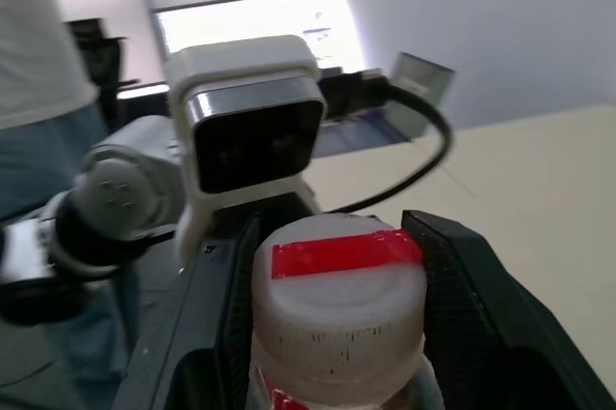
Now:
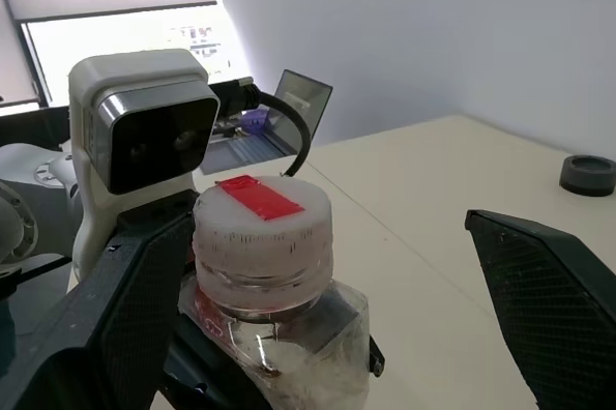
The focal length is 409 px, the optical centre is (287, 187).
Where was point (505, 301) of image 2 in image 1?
on the gripper
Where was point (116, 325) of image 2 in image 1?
on the gripper
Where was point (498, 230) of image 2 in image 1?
on the gripper
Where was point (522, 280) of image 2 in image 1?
on the gripper
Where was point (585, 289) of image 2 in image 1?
on the gripper
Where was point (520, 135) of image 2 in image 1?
out of view
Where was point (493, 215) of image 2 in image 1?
on the gripper
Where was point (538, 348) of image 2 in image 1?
on the gripper
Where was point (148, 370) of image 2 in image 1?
on the gripper
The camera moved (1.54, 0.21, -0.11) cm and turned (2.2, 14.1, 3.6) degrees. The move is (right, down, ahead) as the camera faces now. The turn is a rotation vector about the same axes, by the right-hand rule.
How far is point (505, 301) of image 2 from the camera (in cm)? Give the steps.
In image 1: it moves with the camera, so can't triangulate
Depth by eye: about 8.5 cm
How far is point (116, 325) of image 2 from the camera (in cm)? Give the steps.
In image 1: it moves with the camera, so can't triangulate
Depth by eye: about 6.0 cm
